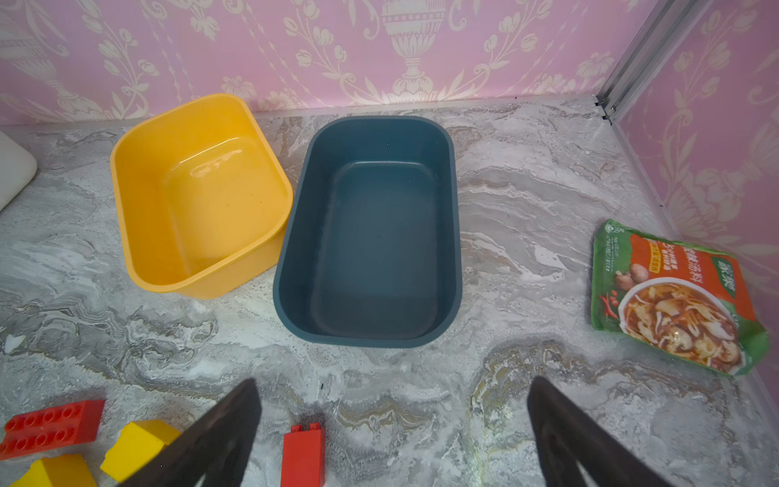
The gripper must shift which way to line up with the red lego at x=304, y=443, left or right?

left

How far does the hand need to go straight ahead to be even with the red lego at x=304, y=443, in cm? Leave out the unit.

7.0

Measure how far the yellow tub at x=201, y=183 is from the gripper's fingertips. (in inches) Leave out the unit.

15.8

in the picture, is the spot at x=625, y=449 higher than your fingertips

no

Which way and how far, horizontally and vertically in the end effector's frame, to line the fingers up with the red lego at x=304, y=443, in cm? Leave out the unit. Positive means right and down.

[-7.1, 15.8]

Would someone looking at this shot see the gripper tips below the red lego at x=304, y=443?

no

